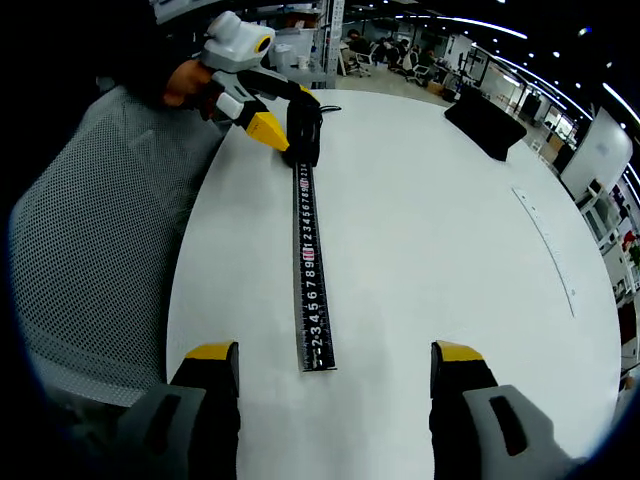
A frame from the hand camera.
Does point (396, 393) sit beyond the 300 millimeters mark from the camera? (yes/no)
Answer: No
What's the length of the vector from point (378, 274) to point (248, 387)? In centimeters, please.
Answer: Close to 15.4 centimeters.
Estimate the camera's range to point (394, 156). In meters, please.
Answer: 0.311 meters, roughly.
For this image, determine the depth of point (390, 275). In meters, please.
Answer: Maybe 0.196 meters.
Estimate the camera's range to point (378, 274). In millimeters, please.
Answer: It's about 196 millimeters away.
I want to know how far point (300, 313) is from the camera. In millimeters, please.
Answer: Approximately 171 millimeters.
